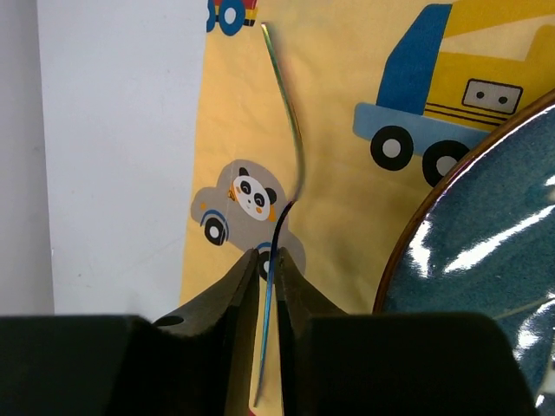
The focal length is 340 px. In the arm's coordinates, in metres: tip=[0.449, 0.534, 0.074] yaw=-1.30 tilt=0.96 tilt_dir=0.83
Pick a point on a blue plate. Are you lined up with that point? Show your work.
Blue plate: at (474, 250)
Going straight down, the gripper lands at: (304, 243)
Gap right in the image ≈ 0.078 m
Gap up in the image ≈ 0.009 m, after correcting for the viewing angle (in raw pixels, the point is below the landing spot)
Image right, in the arm's axes = (cos(yaw), sin(yaw)) = (cos(-1.30), sin(-1.30)) = (0.267, -0.964)
Image up, in the arm's axes = (-sin(yaw), cos(yaw)) = (0.964, 0.267)
Move = gap right * image right + gap up * image up = 0.078 * (0.267, -0.964) + 0.009 * (0.964, 0.267) = (0.030, -0.073) m
New position = tip + move = (0.449, 0.534) + (0.030, -0.073) = (0.479, 0.461) m
Distance to move = sqrt(0.030^2 + (-0.073)^2) = 0.079 m
Lined up (within 0.02 m)? 0.079 >= 0.02, so no
